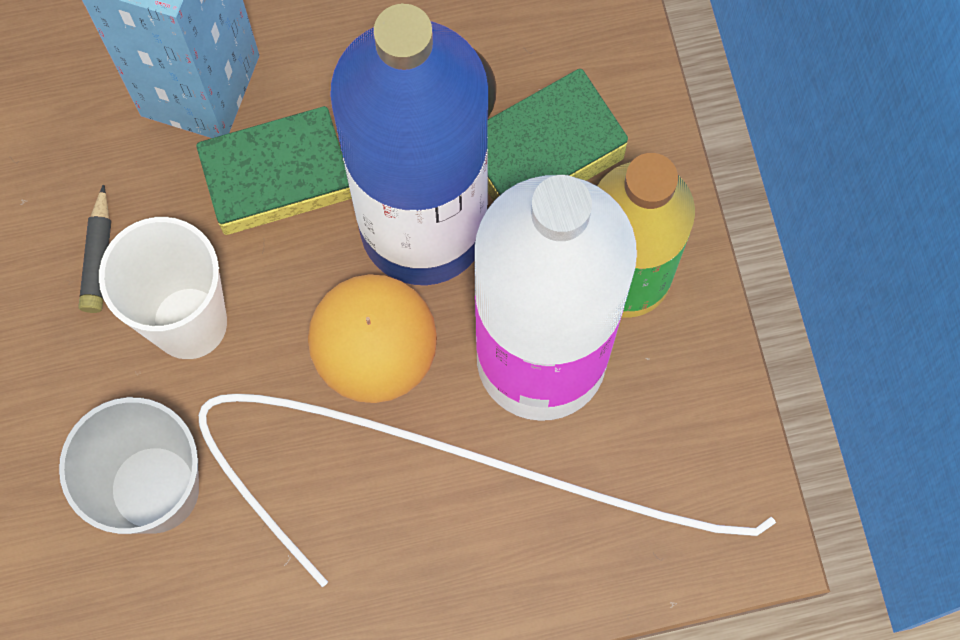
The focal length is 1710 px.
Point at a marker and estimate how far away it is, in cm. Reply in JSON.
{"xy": [94, 255], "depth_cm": 115.9}
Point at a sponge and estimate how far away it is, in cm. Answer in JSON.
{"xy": [274, 170], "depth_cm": 116.1}
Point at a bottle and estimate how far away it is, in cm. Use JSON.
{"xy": [550, 293], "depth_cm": 90.0}
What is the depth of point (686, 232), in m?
1.037
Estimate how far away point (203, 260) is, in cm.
109.9
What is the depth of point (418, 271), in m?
1.138
